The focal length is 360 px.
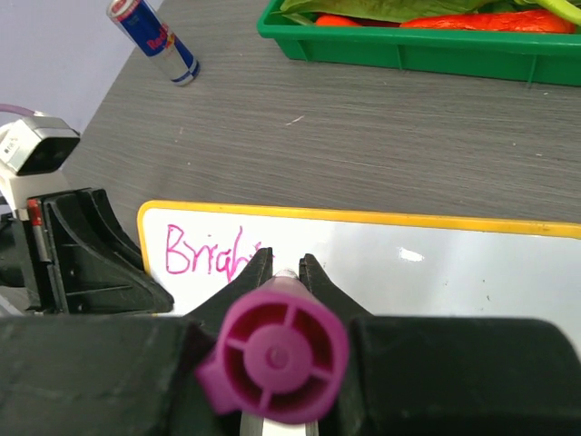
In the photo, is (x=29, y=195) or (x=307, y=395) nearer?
(x=307, y=395)

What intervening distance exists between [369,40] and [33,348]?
1.279 ft

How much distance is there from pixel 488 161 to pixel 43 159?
37.0cm

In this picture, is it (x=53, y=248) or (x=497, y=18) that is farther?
(x=497, y=18)

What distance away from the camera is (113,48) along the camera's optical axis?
67.4 cm

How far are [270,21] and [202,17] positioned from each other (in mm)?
236

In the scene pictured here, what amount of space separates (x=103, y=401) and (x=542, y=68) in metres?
0.384

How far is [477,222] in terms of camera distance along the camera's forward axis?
167 millimetres

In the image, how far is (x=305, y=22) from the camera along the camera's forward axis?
16.82 inches

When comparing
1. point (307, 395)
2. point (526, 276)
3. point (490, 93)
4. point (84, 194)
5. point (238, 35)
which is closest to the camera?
point (307, 395)

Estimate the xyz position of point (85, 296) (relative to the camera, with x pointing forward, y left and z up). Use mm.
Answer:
(276, 162, -62)

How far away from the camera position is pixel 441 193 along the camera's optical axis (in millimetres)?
324

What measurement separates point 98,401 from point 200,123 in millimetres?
508

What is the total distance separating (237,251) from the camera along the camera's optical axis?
0.784 feet

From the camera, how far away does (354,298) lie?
0.204m

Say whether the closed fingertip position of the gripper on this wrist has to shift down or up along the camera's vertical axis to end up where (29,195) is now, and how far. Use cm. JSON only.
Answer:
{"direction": "up", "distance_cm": 3.4}

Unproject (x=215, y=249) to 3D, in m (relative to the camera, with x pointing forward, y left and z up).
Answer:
(0.248, 0.053, -0.022)

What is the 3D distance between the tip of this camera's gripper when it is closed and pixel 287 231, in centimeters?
6.9

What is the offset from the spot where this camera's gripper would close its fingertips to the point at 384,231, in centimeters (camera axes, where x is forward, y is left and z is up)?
(4.0, -5.2, 1.1)

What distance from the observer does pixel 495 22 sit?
31.0 cm

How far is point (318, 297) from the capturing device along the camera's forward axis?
94 mm

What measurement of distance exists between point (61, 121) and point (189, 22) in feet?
1.407

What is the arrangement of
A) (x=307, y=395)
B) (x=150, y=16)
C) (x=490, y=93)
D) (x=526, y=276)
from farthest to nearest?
(x=150, y=16) → (x=490, y=93) → (x=526, y=276) → (x=307, y=395)

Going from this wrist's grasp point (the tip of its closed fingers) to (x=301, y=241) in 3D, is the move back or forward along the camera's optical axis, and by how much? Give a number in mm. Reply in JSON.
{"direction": "forward", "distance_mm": 65}

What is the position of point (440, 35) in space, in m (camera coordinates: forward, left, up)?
(0.316, -0.134, 0.163)

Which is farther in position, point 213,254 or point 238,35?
point 238,35

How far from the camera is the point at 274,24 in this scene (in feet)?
1.434
